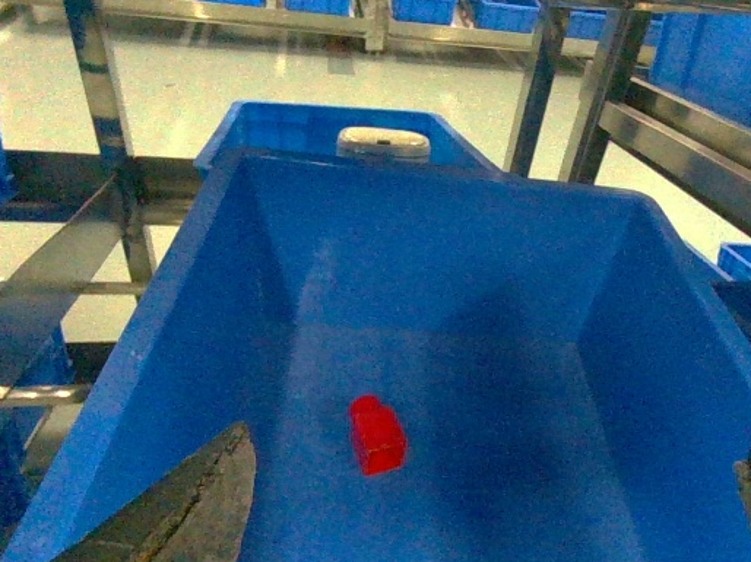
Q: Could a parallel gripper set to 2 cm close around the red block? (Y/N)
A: N
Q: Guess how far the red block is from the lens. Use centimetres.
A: about 44.8 cm
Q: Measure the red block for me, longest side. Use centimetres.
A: about 6.5 cm
